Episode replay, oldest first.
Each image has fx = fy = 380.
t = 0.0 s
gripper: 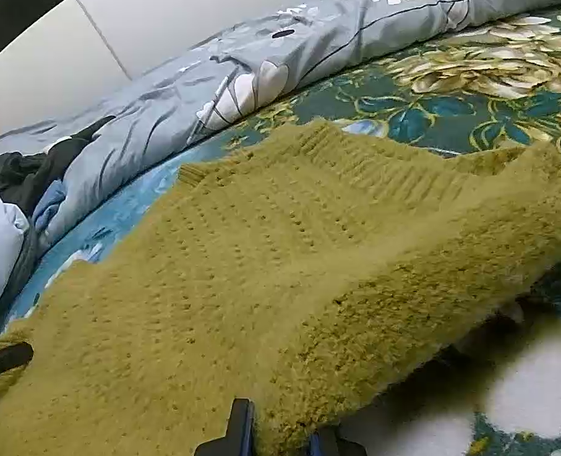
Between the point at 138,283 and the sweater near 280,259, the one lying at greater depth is the point at 138,283.
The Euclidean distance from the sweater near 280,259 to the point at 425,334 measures 9.2 cm.
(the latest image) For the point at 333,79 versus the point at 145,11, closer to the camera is the point at 333,79.
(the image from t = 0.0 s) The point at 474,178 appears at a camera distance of 17.1 cm.
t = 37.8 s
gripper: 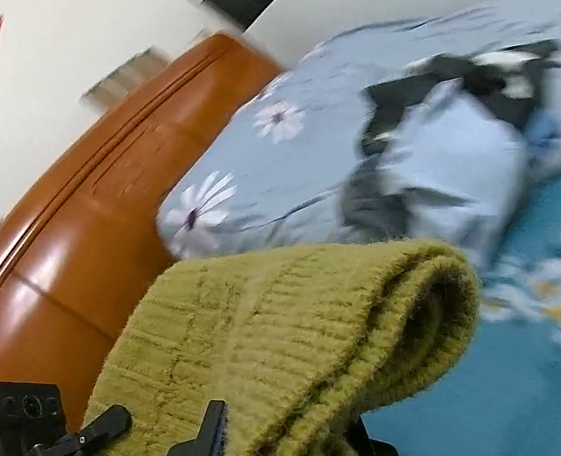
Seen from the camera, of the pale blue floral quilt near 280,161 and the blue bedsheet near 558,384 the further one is the pale blue floral quilt.
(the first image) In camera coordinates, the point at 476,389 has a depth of 12.1 cm.
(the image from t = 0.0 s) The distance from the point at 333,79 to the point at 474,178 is 31.5 cm.
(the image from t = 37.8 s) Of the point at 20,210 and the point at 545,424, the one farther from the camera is the point at 20,210.
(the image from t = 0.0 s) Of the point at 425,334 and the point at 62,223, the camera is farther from the point at 62,223.
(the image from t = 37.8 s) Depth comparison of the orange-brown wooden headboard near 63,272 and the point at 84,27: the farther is the point at 84,27.
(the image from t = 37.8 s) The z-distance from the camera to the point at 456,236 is 37.2 cm.
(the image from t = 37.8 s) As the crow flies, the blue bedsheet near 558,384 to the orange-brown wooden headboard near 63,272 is 95.7 cm.
